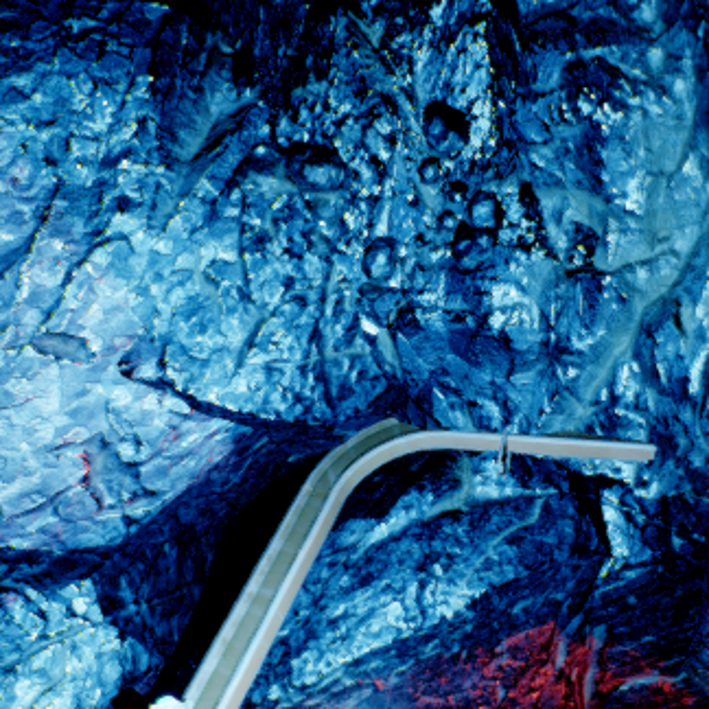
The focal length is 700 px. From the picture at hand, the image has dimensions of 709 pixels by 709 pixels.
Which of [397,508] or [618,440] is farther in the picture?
[397,508]

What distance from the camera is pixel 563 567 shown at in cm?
343

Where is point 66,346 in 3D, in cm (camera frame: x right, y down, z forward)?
(-115, -1, 305)

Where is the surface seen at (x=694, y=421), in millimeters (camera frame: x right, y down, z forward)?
(1562, 306, 3017)

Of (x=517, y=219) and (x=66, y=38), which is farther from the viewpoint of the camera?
(x=517, y=219)

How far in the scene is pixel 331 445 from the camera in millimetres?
3772

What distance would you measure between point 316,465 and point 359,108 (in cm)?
175

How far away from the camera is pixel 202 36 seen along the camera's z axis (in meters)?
3.02

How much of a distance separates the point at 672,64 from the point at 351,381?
1965 millimetres

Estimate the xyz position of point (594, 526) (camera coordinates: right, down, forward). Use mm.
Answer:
(1285, 920, 3528)

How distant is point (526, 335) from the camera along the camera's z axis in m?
3.30

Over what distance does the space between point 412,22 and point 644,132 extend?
985 millimetres

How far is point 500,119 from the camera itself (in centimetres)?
289

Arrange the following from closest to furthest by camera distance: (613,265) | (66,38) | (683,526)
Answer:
(66,38) → (613,265) → (683,526)

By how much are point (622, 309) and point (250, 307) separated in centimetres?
168

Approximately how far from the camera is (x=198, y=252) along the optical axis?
3.18m

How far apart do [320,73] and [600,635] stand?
3174 mm

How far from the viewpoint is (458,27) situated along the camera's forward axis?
9.01 ft

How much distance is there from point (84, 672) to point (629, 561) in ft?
8.86

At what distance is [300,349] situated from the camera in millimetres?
3398

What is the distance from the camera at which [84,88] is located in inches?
112

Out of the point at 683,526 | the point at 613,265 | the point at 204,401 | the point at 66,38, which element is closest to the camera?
the point at 66,38
